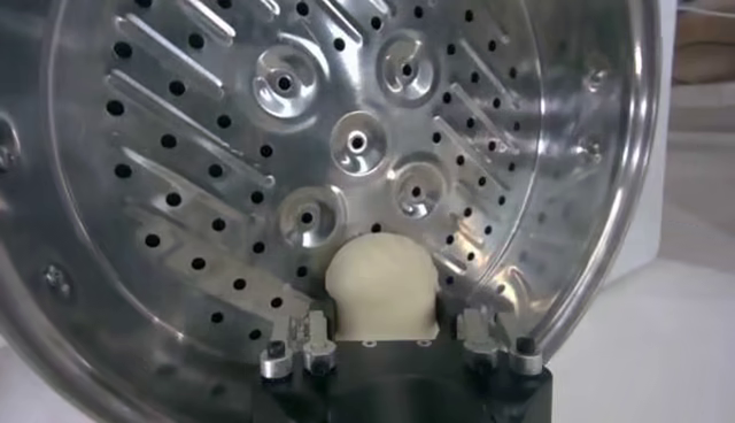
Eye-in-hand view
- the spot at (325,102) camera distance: 205 millimetres
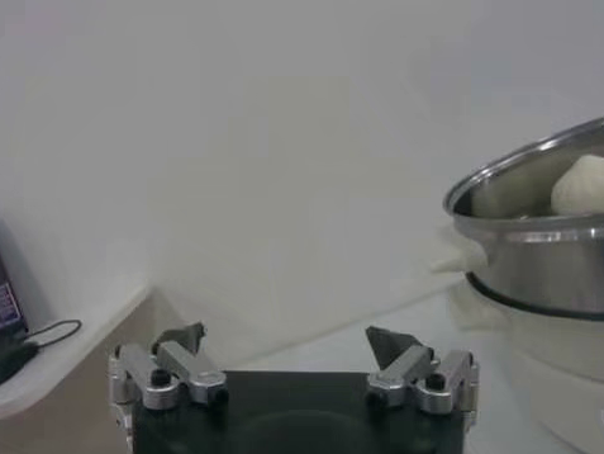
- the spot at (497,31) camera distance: 634 millimetres
